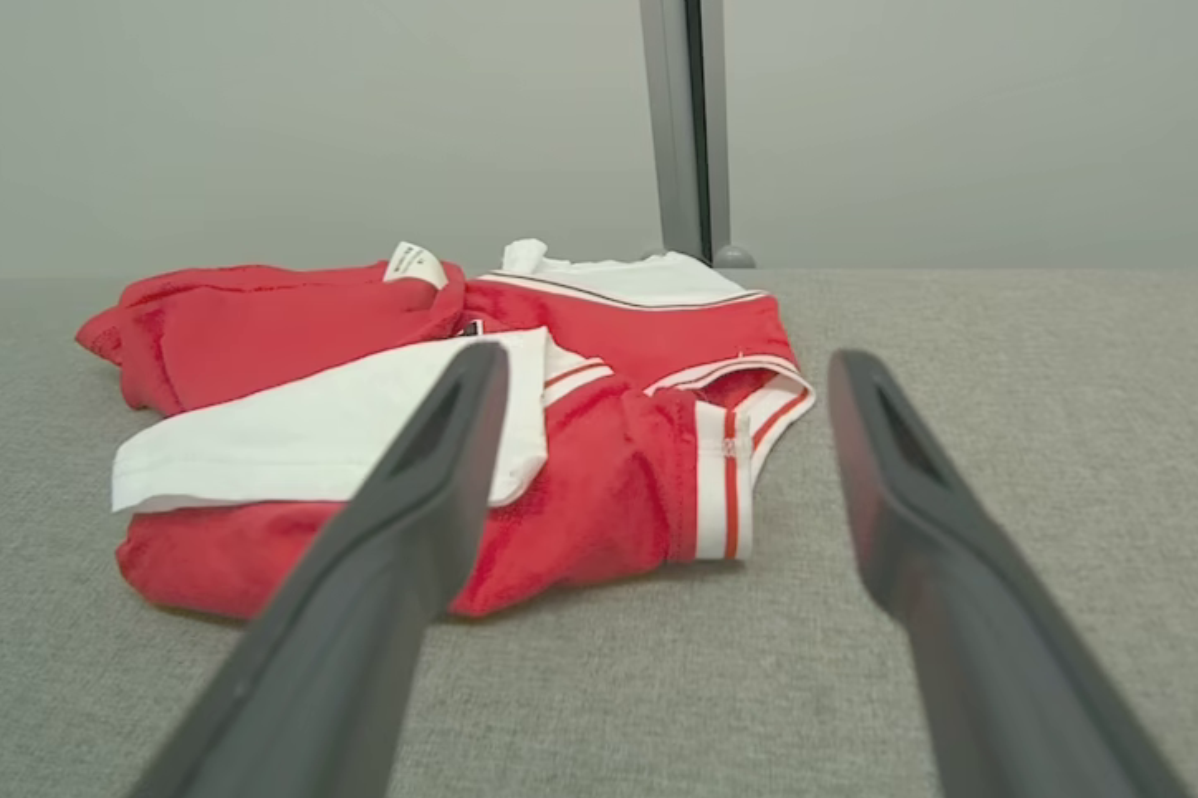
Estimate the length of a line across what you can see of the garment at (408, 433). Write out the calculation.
Actual span ≈ 23.5 cm
Opposite edges: (114, 470), (804, 385)
Span in pixels = √((804 − 114)² + (470 − 385)²) = 695 px
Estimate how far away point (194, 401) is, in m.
0.32
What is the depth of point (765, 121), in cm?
67.6
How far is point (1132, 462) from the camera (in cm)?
27.3
